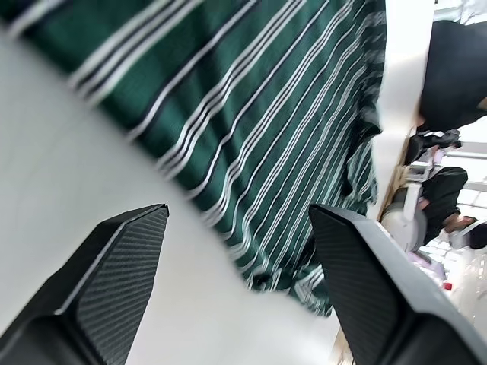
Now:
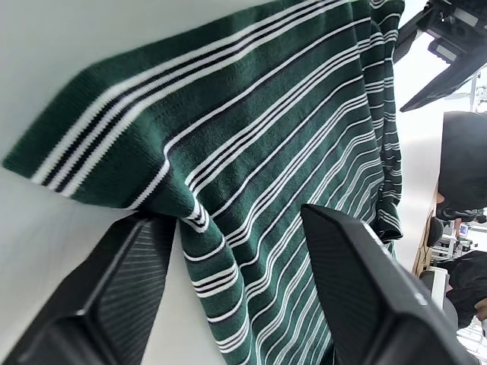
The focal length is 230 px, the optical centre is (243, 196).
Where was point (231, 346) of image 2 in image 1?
[215, 218]
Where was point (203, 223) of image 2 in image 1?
moved
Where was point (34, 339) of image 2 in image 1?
on the gripper
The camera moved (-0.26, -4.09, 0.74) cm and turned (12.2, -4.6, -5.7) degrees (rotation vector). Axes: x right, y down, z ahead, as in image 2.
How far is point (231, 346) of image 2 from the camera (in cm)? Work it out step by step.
In image 1: (215, 218)
Lens distortion: small
With the camera's turn undone = (215, 218) rotated by (-12.2, 4.6, 5.7) degrees = (228, 267)
Disparity in y = 267 − 346 = -79 px
Pixels from centre = 267 − 196 = 71 px
Depth = (focal length × move down − pixels from centre × move ahead) ÷ disparity = (230 × (-4.09) − 71 × 0.74) ÷ (-79) = (-940.7 − 52.54) ÷ (-79) = -993.24 ÷ (-79) = 12.6 cm
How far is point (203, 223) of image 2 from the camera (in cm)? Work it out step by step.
In image 1: it moved, so can't triangulate
Depth ≈ 8.9 cm
